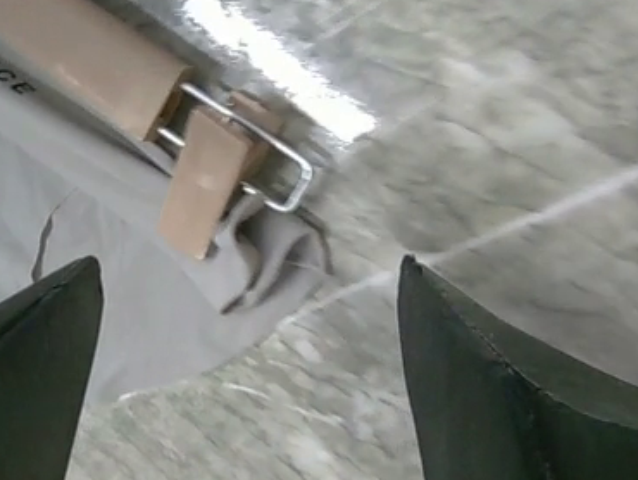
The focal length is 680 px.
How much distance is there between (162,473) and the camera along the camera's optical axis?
279mm

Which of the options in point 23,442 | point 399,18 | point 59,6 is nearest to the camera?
point 23,442

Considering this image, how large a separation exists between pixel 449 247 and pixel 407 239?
0.013 m

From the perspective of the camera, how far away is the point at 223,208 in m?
0.213

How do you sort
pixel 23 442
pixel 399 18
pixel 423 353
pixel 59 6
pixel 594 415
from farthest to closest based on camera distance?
pixel 59 6, pixel 399 18, pixel 423 353, pixel 23 442, pixel 594 415

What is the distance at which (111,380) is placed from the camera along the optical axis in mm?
274

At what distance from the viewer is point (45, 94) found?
22.5cm

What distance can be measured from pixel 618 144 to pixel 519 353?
106 mm

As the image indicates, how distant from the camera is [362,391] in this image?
23.1 centimetres

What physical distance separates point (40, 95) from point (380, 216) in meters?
0.123

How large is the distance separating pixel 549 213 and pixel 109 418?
7.62 inches

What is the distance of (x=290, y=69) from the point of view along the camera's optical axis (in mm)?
208

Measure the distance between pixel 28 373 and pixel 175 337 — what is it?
150 mm

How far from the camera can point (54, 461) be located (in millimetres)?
119

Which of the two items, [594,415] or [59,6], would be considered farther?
[59,6]

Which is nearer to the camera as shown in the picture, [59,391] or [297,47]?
[59,391]

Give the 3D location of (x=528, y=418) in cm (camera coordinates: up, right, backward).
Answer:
(-1.9, 2.3, -7.7)

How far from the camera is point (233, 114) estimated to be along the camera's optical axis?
21.1 cm

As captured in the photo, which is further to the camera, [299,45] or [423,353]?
[299,45]

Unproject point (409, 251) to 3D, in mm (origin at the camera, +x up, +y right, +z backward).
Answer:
(-3, 27, -211)

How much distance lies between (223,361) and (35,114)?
0.110m

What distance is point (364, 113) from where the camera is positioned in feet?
0.667

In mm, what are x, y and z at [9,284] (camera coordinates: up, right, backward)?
(-19, -132, -281)
